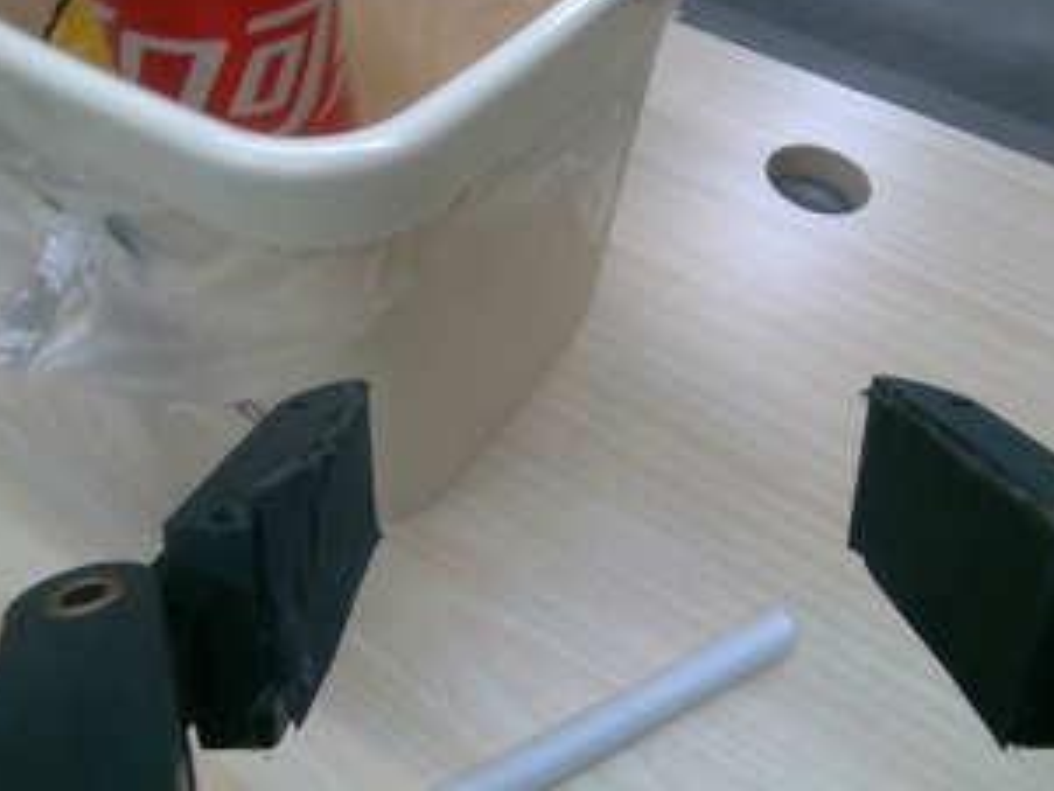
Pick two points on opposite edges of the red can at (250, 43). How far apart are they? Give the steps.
Actual span ≈ 5.1 cm
Endpoints: (110, 43), (341, 43)
Span in the image = 341 − 110 = 231 px
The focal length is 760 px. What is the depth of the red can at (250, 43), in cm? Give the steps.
Depth = focal length × actual span ÷ span in the image = 760 × 5.1 ÷ 231 = 16.8 cm
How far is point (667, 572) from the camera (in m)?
0.239
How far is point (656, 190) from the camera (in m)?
0.342
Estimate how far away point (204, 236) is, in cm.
13.4
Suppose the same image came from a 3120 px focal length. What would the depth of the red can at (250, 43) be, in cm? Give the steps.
Depth = focal length × actual span ÷ span in the image = 3120 × 5.1 ÷ 231 = 68.9 cm
